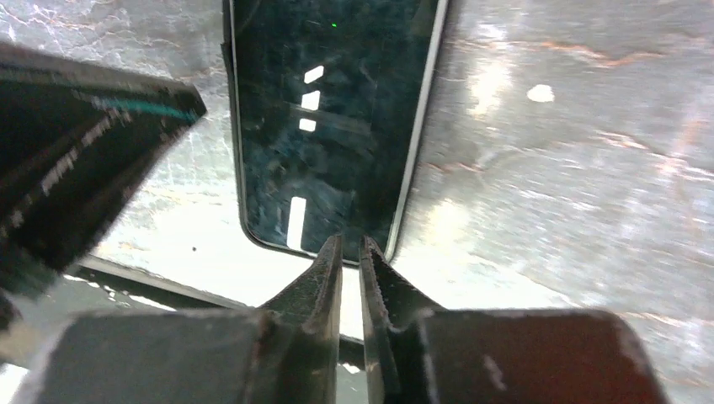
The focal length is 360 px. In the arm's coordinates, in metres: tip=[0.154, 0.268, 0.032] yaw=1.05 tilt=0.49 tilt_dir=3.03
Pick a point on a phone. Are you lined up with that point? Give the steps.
Phone: pixel (331, 61)
Where the gripper would land: (357, 228)
Error right in the picture ≈ -0.009 m
Error up in the picture ≈ 0.070 m
Picture right, in the arm's axes = (cos(yaw), sin(yaw)) = (cos(1.05), sin(1.05)) = (0.498, 0.867)
Picture up, in the arm's axes = (-sin(yaw), cos(yaw)) = (-0.867, 0.498)
Move = error right × picture right + error up × picture up = -0.009 × (0.498, 0.867) + 0.070 × (-0.867, 0.498) = (-0.065, 0.027) m
New position = tip + move = (0.154, 0.268) + (-0.065, 0.027) = (0.089, 0.295) m
Length of the move = √((-0.065)² + 0.027²) = 0.070 m
Lined up (within 0.02 m)? 0.070 ≥ 0.02, so no
